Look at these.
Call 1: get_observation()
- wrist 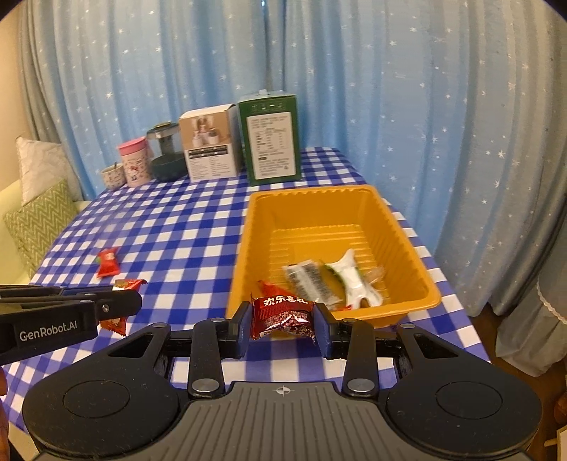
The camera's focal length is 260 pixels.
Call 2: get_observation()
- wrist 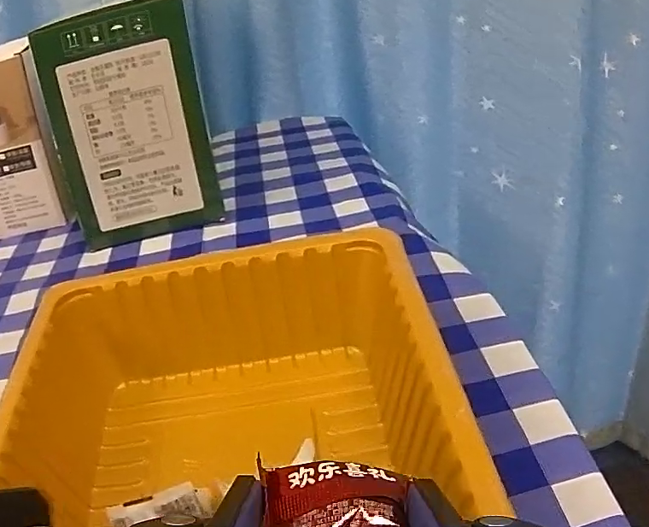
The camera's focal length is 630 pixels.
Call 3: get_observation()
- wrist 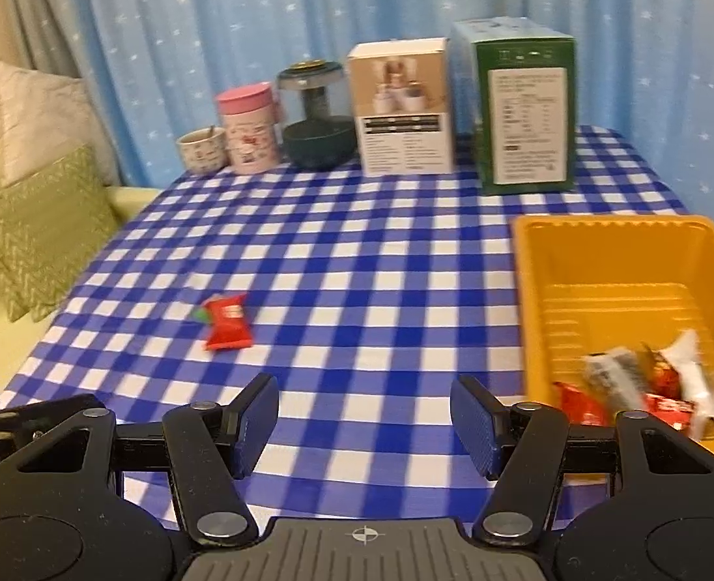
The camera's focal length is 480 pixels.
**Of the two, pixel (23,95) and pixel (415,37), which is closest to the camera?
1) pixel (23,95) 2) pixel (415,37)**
2

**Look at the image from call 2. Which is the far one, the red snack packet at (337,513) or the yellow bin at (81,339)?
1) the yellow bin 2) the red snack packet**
1

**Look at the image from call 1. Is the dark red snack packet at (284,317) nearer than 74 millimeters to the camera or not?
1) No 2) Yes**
1

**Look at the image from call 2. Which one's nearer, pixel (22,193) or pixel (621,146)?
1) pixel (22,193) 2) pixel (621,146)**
1

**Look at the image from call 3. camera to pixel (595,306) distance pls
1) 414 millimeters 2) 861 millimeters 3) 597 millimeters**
1

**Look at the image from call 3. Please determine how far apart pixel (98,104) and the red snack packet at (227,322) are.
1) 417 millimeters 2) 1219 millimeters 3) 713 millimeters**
2

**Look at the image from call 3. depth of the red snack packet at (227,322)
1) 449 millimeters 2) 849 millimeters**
1

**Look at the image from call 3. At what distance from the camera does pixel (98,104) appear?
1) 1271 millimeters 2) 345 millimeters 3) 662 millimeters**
1

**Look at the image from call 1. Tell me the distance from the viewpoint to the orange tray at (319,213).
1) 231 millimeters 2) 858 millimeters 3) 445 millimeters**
3

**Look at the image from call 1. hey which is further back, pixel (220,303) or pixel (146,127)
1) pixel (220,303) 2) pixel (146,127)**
2

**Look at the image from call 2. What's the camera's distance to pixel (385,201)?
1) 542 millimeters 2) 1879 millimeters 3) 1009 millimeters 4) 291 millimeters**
1

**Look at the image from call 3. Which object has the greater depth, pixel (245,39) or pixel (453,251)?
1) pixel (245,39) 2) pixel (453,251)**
1

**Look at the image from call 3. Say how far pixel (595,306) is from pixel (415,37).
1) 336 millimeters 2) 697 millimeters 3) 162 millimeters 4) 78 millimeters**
2

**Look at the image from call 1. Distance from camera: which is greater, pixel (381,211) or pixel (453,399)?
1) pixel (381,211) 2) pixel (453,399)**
1

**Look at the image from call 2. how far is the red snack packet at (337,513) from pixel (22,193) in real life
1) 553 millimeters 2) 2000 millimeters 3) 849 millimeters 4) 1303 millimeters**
1

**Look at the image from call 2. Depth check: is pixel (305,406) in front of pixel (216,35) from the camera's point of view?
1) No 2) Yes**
2

